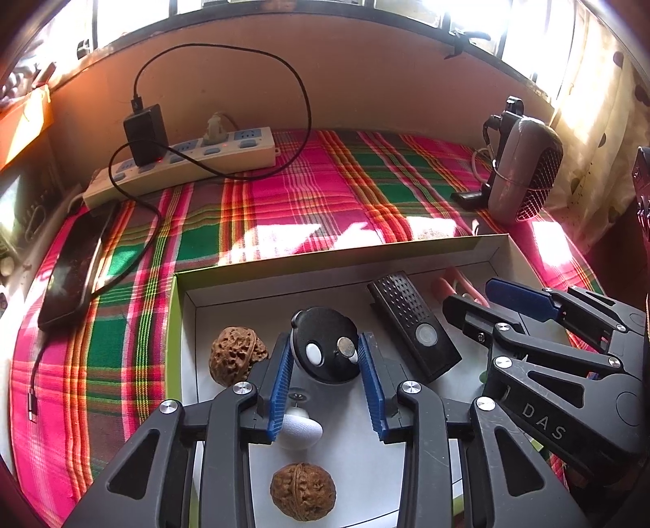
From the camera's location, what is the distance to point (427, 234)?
0.666 ft

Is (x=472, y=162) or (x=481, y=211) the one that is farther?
(x=472, y=162)

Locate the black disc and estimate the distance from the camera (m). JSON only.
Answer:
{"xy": [325, 349], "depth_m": 0.104}

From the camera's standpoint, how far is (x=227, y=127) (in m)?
0.304

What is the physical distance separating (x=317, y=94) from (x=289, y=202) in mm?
221

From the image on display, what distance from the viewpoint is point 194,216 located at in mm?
200

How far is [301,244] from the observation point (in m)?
0.182

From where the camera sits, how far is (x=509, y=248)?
164 mm

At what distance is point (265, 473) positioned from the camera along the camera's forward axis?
92 mm

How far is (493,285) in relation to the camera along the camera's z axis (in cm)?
14.6

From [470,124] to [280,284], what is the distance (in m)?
0.490

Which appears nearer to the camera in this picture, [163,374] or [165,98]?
[163,374]

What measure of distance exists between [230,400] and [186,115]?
15.02 inches

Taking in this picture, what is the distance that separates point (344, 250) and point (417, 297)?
0.049 metres

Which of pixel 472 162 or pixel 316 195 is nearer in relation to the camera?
pixel 316 195

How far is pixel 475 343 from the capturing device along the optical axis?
0.144 metres

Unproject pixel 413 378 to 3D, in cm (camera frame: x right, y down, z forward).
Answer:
(5.0, 5.7, 12.6)

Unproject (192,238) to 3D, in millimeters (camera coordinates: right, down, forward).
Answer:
(-108, -30, 182)
